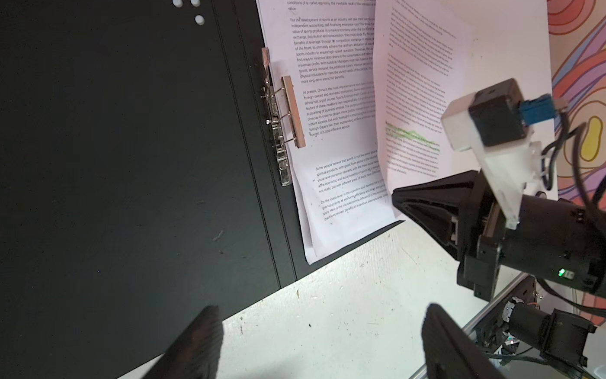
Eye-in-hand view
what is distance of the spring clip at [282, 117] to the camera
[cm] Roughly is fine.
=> About 30 cm.
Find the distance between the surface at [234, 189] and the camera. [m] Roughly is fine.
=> About 0.30 m from the camera.
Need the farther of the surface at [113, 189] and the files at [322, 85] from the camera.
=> Probably the files at [322, 85].
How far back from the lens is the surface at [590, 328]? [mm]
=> Maybe 443 mm.
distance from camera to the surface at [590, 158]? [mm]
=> The surface at [590, 158] sits about 612 mm away.
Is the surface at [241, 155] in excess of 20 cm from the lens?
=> yes
